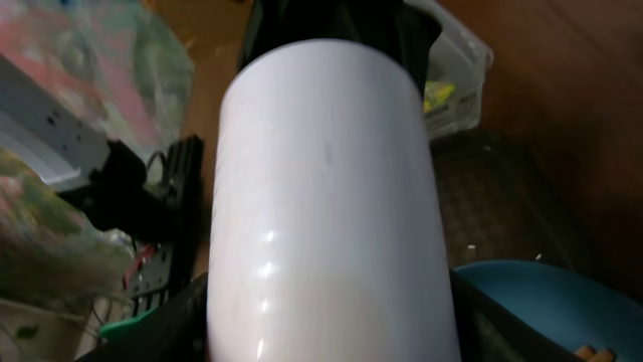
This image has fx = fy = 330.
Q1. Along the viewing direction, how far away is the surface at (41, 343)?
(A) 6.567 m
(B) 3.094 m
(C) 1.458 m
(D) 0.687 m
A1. (C)

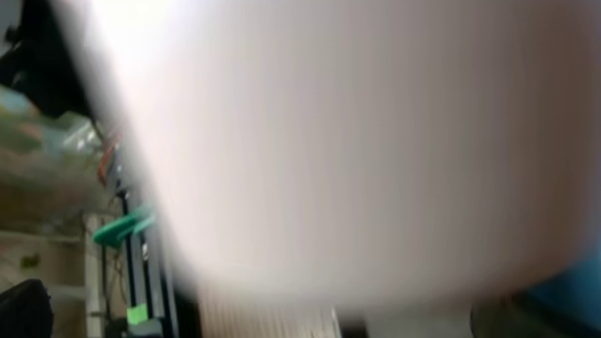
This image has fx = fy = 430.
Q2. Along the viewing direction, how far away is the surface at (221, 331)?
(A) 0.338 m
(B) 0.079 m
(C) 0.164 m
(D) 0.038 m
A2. (A)

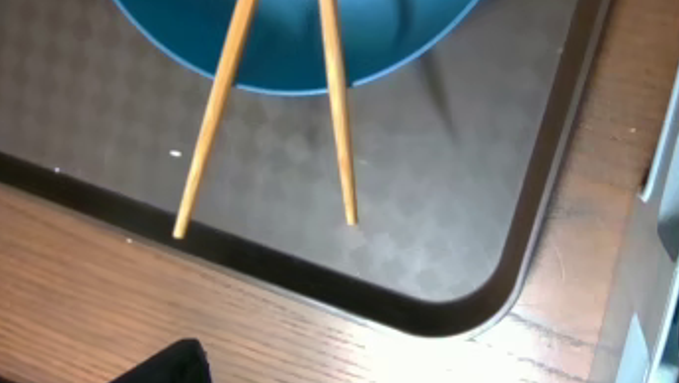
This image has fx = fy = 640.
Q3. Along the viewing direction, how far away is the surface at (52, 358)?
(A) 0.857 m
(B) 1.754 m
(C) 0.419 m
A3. (C)

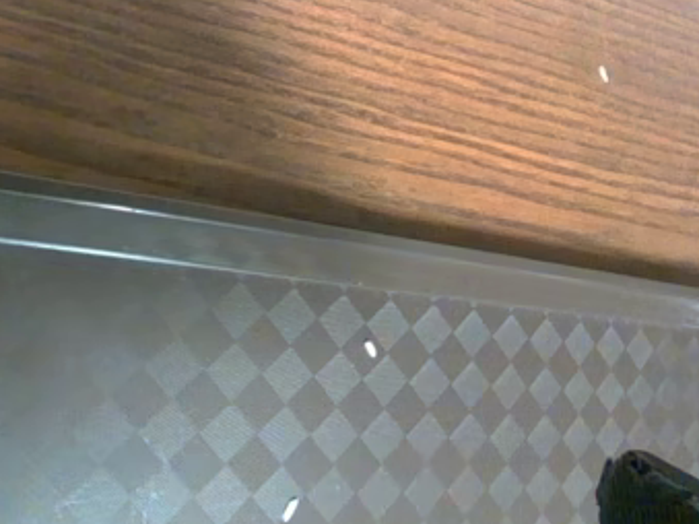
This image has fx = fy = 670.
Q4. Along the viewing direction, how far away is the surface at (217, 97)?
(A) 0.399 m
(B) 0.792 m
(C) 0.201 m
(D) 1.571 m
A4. (C)

